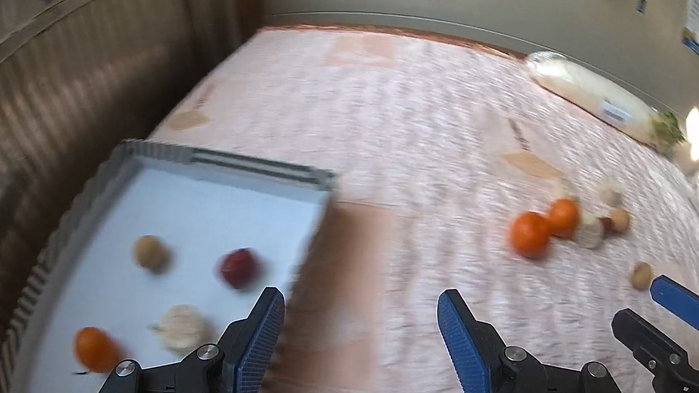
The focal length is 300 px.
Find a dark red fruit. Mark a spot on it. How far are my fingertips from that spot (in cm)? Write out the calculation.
Where the fingertips would meet: at (359, 301), depth ~ 13.1 cm
Dark red fruit: at (236, 268), depth ~ 17.2 cm
Forward = object depth - fingertip depth = 17.2 - 13.1 = 4.1 cm
Right of the fingertips ~ -7.6 cm
Down from the fingertips ~ -0.7 cm
Distance = sqrt(forward**2 + right**2 + down**2) = sqrt(4.1**2 + (-7.6)**2 + (-0.7)**2) = 8.7 cm
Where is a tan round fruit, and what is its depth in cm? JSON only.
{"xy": [150, 252], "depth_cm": 17.3}
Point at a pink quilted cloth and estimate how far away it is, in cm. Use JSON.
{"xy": [413, 159], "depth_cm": 26.2}
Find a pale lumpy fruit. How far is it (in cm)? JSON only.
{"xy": [184, 325], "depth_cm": 14.8}
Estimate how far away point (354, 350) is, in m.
0.164
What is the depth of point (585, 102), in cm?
34.7
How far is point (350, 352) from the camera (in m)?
0.163
